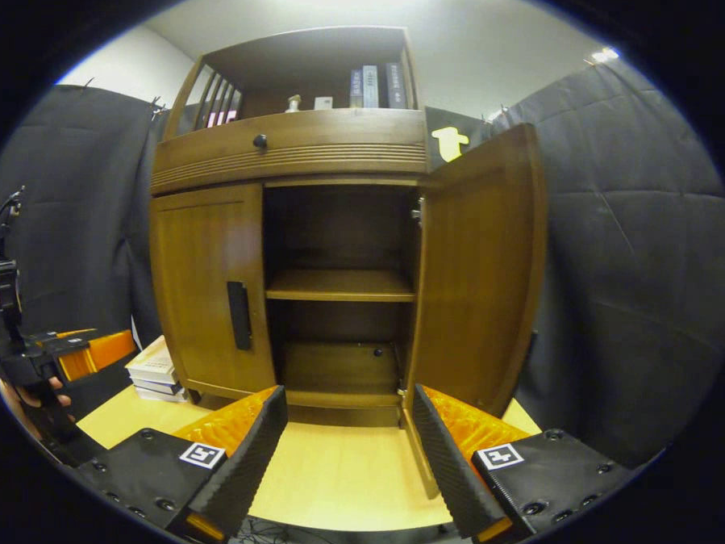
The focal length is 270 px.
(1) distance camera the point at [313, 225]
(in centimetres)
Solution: 72.2 cm, roughly.
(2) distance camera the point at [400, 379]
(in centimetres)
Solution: 56.3 cm, roughly.
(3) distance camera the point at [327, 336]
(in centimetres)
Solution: 79.6 cm, roughly.
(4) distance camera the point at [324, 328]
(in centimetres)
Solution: 79.1 cm, roughly.
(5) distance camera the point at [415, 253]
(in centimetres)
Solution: 43.8 cm, roughly.
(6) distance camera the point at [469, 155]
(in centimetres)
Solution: 21.2 cm, roughly.
